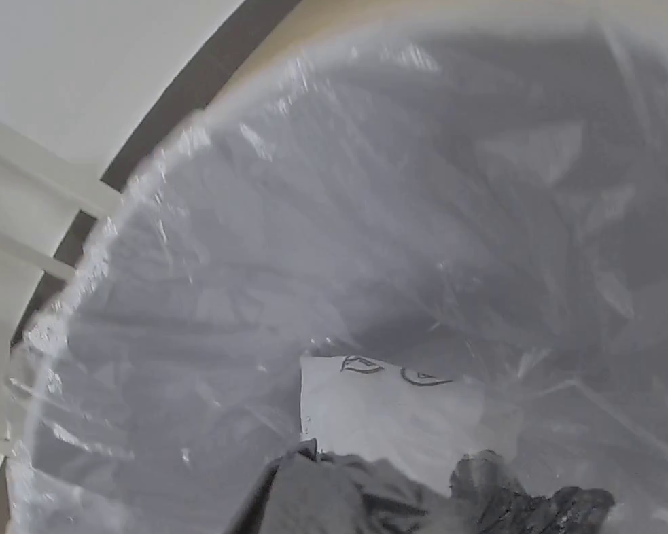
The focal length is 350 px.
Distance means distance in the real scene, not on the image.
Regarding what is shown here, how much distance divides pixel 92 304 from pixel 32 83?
0.661 meters

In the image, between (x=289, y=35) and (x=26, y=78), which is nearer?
(x=26, y=78)

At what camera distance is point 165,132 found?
0.664 meters

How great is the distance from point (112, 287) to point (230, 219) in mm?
49

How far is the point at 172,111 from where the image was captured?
65.5cm

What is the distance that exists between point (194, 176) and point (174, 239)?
0.96 inches

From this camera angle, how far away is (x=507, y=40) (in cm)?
6.1

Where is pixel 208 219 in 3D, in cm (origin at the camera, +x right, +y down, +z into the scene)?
(-4.3, -1.7, 11.6)

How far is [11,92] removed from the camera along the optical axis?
0.434 m

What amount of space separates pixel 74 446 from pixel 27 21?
2.342 ft

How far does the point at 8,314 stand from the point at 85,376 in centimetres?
80.5

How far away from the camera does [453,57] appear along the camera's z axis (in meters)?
0.070

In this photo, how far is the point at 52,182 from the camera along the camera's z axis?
25.1cm

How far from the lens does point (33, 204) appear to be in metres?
0.553

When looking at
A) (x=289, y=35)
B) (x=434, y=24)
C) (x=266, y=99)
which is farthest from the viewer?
(x=289, y=35)

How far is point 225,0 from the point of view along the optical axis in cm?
60.2

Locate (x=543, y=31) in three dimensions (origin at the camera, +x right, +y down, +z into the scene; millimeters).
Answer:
(42, -46, 56)

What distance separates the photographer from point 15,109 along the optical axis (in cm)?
45.3

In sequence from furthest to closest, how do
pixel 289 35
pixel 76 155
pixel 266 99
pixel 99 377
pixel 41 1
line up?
pixel 289 35
pixel 76 155
pixel 41 1
pixel 99 377
pixel 266 99

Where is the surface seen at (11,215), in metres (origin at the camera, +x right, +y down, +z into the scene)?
(-0.637, -0.109, 0.529)

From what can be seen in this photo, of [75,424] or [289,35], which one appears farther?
[289,35]

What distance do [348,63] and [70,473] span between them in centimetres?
16.0

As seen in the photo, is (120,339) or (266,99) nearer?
(266,99)
